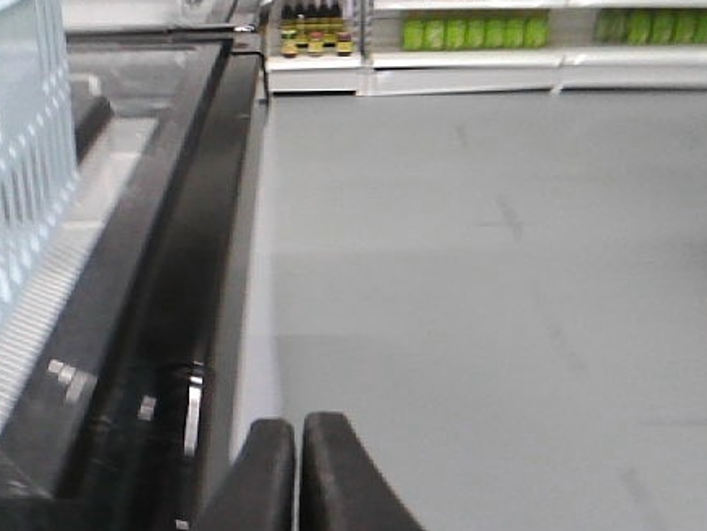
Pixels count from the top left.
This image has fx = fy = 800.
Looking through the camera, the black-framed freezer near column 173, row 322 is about 40.1 cm away.
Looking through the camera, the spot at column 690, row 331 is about 194.2 cm away.
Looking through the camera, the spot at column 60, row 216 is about 46.7 cm away.
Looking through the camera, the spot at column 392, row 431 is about 159.3 cm away.
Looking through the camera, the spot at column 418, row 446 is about 155.3 cm away.
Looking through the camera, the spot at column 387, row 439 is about 157.1 cm away.
